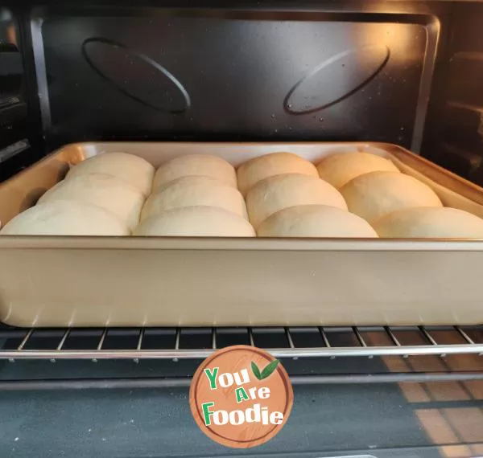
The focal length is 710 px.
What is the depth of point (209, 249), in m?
0.353
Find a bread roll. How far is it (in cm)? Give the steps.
Pixel: (196, 222)
Edge pixels: (140, 224), (251, 226)
Size in the image = sqrt((251 - 140)^2 + (226 - 224)^2) = 111 px
Physical size: about 6.5 cm
Distance = focal length * physical size / size in the image = 710 * 6.5 / 111 = 41.6 cm
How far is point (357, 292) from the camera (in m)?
0.369
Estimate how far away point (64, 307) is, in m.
0.367
